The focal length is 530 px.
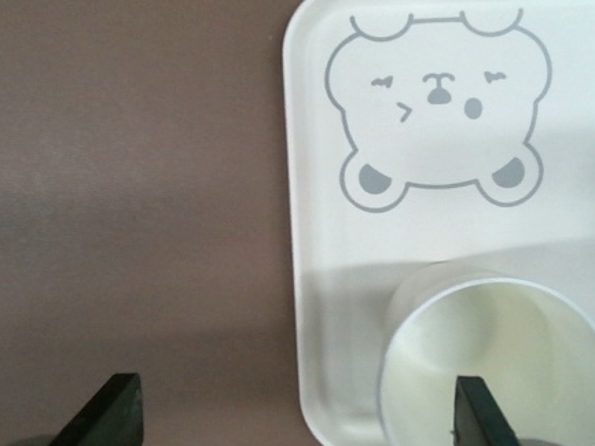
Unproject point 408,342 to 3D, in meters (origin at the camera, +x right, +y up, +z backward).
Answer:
(0.053, -0.057, -0.252)

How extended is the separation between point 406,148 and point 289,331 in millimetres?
103

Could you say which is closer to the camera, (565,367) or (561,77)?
(565,367)

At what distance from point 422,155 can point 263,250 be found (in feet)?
0.286

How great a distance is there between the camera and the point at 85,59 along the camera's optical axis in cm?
25.5

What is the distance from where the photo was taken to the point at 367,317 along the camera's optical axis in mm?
253

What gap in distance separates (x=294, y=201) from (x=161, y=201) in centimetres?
6.6

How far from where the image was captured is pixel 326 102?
24.3 cm

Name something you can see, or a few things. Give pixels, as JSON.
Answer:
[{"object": "cup", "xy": [495, 379]}]

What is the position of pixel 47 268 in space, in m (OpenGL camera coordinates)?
(-0.121, -0.022, -0.267)

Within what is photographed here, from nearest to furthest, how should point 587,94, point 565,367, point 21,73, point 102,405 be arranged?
point 102,405 < point 565,367 < point 587,94 < point 21,73

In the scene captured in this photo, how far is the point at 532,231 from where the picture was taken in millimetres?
243

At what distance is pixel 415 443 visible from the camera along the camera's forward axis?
194 mm

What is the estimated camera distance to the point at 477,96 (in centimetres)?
23.8

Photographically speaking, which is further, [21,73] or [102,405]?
[21,73]

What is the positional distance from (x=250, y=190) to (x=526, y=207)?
13.0 centimetres

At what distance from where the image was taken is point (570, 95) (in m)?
0.235

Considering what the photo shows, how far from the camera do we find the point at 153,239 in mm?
261
